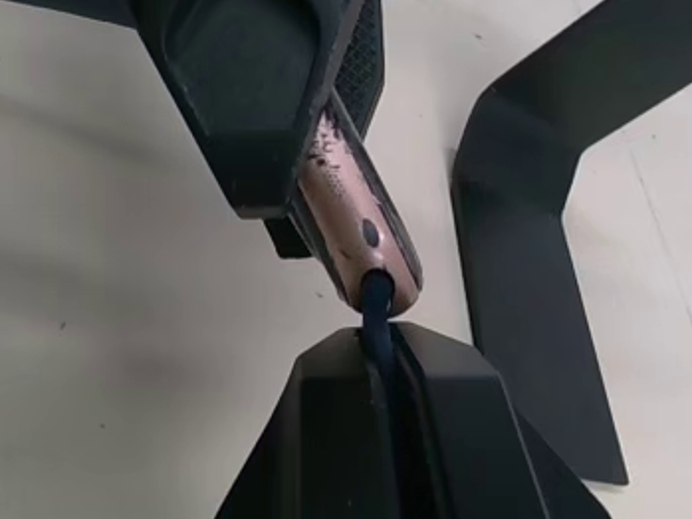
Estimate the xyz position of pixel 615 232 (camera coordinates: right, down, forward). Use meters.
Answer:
(0.104, -0.010, 0.310)

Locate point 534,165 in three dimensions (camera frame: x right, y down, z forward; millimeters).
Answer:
(64, -32, 271)

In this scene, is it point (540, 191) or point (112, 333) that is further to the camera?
point (540, 191)

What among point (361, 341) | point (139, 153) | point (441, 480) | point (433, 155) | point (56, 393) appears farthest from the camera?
point (433, 155)

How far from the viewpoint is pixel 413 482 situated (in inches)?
2.77

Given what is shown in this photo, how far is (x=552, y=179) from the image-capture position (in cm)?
27.6

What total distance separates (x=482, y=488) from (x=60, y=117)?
0.13m

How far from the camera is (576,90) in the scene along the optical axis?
0.25 metres

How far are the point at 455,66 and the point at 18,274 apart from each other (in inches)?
7.61

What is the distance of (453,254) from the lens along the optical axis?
0.24 m

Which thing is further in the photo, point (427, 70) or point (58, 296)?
point (427, 70)

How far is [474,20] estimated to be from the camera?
1.037 feet

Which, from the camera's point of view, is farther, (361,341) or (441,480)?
(361,341)

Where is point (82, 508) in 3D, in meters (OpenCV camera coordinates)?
(-0.046, 0.043, 0.131)

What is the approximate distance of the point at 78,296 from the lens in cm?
14.9

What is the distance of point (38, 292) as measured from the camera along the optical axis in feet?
0.47

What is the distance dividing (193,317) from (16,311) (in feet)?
0.12

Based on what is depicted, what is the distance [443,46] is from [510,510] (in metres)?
0.25

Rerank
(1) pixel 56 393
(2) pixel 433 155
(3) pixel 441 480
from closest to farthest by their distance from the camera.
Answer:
(3) pixel 441 480 → (1) pixel 56 393 → (2) pixel 433 155

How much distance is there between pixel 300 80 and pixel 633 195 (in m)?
0.29

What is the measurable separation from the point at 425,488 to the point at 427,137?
0.20 meters

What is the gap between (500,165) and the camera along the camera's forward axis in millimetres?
265

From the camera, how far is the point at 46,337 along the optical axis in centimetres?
14.1
